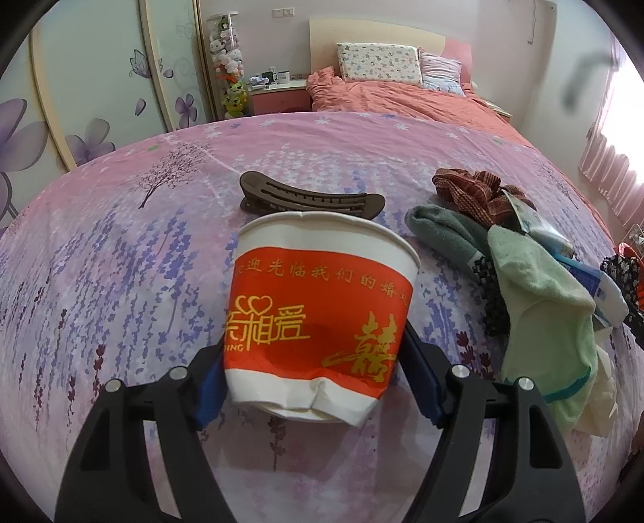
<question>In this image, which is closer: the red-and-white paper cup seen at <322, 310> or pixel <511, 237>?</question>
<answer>red-and-white paper cup seen at <322, 310></answer>
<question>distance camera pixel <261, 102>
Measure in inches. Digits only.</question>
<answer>58.8</answer>
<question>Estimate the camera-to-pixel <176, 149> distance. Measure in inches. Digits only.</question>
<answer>10.5</answer>
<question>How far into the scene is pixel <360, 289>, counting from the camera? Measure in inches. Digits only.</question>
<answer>3.5</answer>
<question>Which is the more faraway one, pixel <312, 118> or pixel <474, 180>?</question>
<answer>pixel <312, 118></answer>
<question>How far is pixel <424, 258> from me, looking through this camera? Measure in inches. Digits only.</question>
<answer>5.9</answer>
